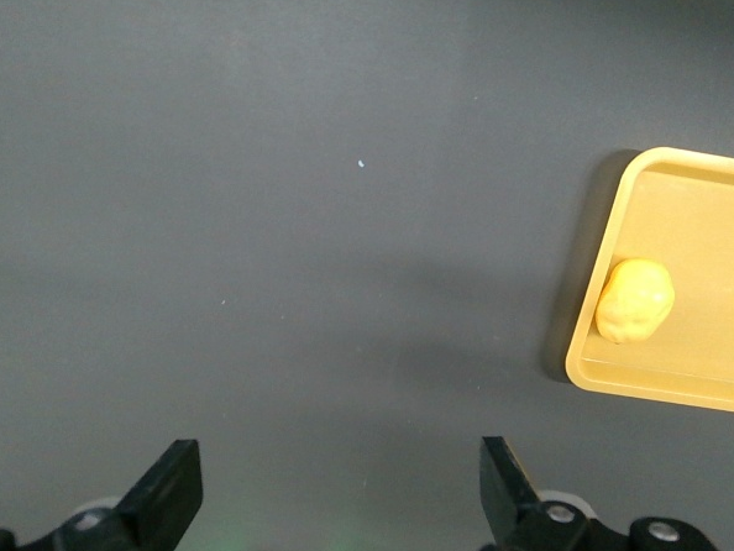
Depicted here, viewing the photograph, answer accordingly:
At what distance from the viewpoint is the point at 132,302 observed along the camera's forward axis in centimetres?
53.9

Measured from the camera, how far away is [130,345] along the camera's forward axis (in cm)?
55.4

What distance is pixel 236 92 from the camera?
0.474 meters

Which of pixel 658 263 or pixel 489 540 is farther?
pixel 489 540

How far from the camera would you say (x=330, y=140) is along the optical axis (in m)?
0.485

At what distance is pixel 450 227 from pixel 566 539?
42.8 centimetres

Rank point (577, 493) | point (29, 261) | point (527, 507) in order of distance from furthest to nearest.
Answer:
point (577, 493) > point (29, 261) > point (527, 507)

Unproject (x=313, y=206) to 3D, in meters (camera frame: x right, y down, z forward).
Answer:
(-0.056, -0.071, 0.504)

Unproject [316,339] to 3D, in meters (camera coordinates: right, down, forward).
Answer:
(-0.057, 0.073, 0.546)

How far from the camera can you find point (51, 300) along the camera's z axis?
21.28 inches

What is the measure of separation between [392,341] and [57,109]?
421 millimetres

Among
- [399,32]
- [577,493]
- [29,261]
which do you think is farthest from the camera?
[577,493]

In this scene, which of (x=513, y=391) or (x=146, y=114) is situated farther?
(x=513, y=391)

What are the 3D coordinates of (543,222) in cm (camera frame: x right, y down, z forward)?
(18.5, -5.5, 50.3)

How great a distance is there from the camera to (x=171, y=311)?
0.541m

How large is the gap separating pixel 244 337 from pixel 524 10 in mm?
441

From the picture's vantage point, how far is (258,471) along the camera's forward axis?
599mm

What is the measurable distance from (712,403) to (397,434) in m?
0.360

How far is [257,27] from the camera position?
1.503 feet

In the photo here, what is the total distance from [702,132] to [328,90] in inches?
14.73

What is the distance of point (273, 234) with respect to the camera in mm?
513

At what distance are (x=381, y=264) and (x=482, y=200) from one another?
0.126m

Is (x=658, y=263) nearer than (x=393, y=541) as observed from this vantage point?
Yes
